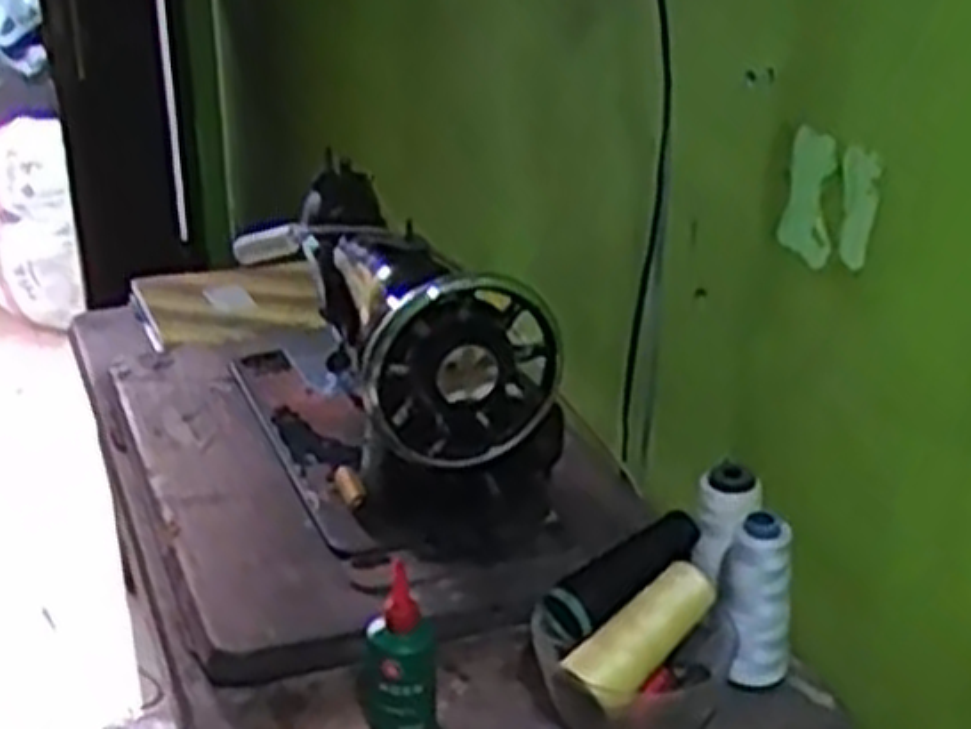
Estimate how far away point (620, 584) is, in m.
0.84
